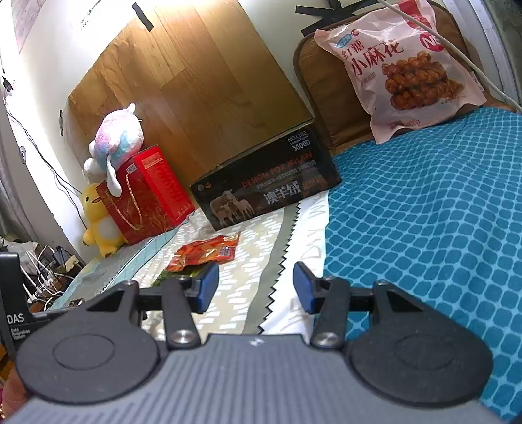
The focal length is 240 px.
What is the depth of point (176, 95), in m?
0.463
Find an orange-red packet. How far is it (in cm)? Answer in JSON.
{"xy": [220, 249], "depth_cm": 26.7}
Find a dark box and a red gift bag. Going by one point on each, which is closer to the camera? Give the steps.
Dark box: pixel (290, 167), depth: about 25.8 cm
Red gift bag: pixel (153, 204), depth: about 50.3 cm
Depths: 25.8 < 50.3
Closer: dark box
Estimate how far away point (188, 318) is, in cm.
6.5
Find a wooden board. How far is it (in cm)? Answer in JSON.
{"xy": [209, 92], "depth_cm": 43.9}
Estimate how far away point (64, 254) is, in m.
0.665
